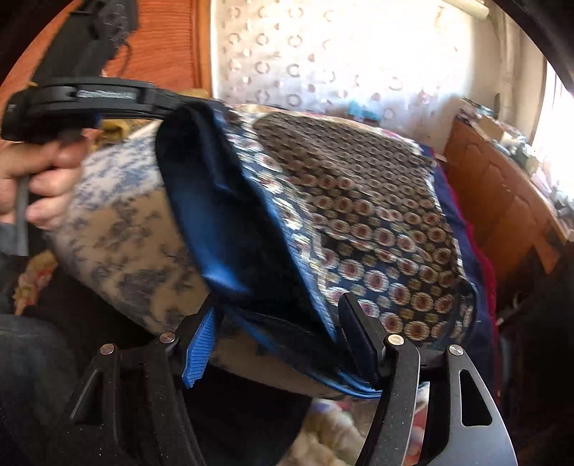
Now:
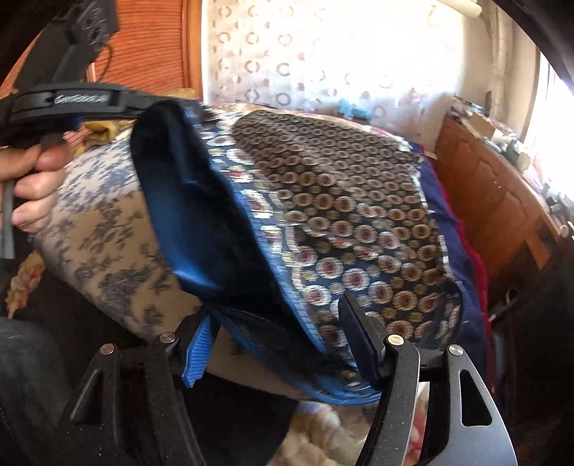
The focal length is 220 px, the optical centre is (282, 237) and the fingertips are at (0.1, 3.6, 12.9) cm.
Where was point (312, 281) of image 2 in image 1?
[335, 282]
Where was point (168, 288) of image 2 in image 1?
[190, 289]
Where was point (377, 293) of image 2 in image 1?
[396, 295]
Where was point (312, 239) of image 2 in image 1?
[334, 242]
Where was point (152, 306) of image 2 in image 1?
[174, 307]
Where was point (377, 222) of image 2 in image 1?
[395, 225]
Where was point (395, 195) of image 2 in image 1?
[411, 199]
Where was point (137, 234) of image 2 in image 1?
[155, 235]
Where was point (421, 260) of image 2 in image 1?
[437, 263]
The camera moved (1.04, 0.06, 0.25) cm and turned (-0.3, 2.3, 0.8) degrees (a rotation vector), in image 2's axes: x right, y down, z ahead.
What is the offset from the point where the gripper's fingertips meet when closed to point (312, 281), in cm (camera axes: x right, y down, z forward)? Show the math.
Same point in image 1: (335, 282)
Lens distortion: too large to triangulate
Depth by eye ≈ 14.1 cm
Right of the camera = (x - centre x) × depth / focal length = (312 - 282) × 14.1 / 220 = 1.9 cm
Down from the camera = (y - centre y) × depth / focal length = (281 - 237) × 14.1 / 220 = 2.8 cm
Offset = (right, down, depth) - fingertips = (1.9, 2.8, 14.1) - (0.1, 3.6, 12.9) = (1.8, -0.8, 1.2) cm
Between the fingers? maybe
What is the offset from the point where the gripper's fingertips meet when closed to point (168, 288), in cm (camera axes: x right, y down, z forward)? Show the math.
Same point in image 1: (190, 289)
Lens distortion: too large to triangulate
Depth by eye ≈ 14.0 cm
Right of the camera ≈ -8.3 cm
Down from the camera ≈ 3.7 cm
Offset = (right, down, depth) - fingertips = (-8.3, 3.7, 14.0) - (0.1, 3.6, 12.9) = (-8.4, 0.1, 1.1) cm
Between the fingers? no
